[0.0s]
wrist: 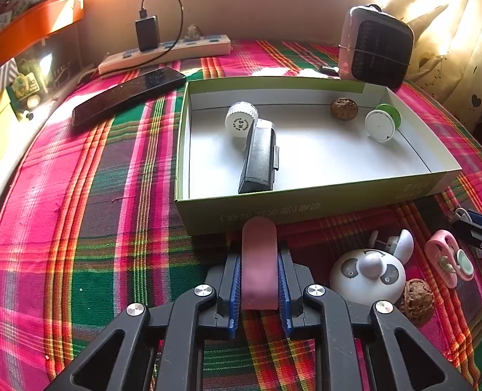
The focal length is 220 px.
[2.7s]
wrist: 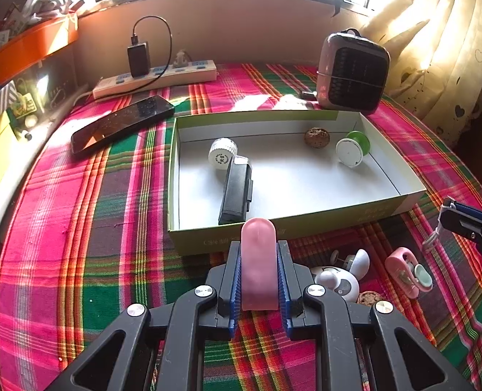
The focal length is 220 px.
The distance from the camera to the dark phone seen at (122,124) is 27 cm.
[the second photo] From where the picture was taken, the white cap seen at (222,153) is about 21 cm away.
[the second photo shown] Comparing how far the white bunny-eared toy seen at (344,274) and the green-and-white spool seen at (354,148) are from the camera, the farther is the green-and-white spool.
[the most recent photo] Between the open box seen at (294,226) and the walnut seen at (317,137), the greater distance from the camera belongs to the walnut.
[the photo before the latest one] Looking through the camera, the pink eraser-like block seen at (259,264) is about 10 cm away.
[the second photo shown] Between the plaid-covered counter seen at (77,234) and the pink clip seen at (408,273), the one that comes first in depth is the pink clip.
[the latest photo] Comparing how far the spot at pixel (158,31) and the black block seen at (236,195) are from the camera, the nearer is the black block seen at (236,195).
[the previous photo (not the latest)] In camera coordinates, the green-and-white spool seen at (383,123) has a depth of 18 cm.
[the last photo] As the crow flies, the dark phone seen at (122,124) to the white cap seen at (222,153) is 17 cm.
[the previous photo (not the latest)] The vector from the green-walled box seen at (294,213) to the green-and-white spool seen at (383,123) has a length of 15 cm.
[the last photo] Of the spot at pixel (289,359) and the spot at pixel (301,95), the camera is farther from the spot at pixel (301,95).
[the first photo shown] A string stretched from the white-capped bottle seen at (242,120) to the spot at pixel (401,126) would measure 19 cm.
